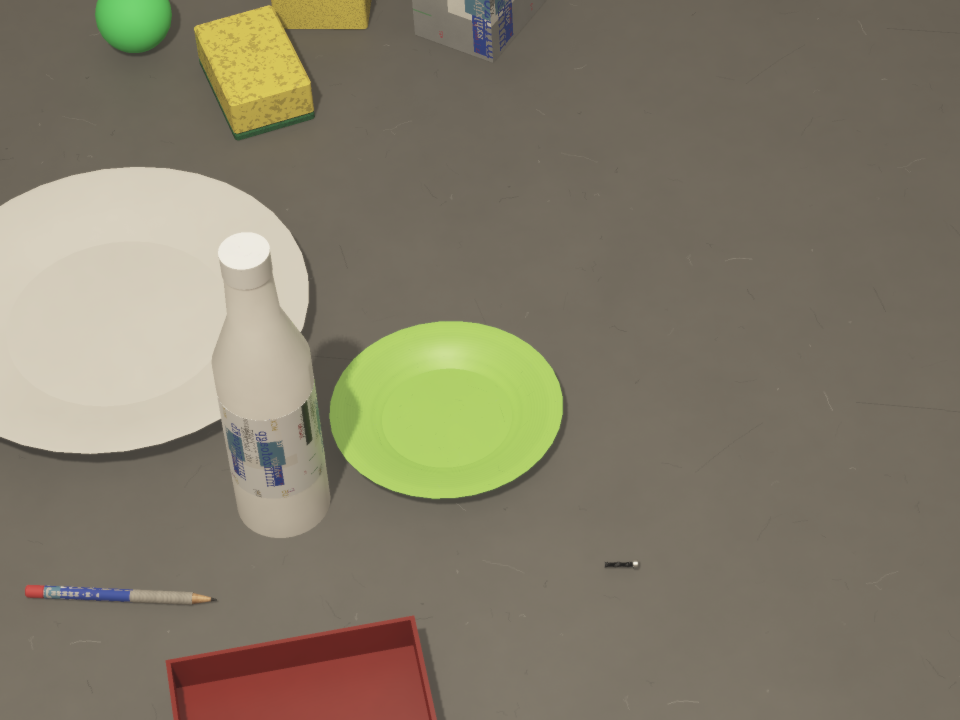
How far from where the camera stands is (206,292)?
1.860 meters

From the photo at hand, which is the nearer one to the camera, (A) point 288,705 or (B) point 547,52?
(A) point 288,705

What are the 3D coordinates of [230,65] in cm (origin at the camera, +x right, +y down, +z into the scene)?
(-18.1, -21.4, 196.5)

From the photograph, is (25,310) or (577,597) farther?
(25,310)

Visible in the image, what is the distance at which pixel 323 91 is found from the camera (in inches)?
78.60

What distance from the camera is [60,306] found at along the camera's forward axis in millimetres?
1858

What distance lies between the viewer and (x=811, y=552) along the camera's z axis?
5.552ft

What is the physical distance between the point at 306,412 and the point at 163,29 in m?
0.473

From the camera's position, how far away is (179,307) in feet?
6.076

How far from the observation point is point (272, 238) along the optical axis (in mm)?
1871

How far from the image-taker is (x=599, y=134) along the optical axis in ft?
6.406

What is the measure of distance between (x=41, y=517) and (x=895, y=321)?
58.0 centimetres

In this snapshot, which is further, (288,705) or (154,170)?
(154,170)

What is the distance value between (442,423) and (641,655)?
0.223 m

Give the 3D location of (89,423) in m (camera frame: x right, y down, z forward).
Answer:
(-0.256, 0.042, 1.777)

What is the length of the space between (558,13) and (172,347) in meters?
0.426

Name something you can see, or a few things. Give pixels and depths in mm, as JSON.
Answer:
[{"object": "plate", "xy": [446, 409], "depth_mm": 1779}, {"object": "pen", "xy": [115, 595], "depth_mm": 1686}]

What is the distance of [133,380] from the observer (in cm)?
180.9
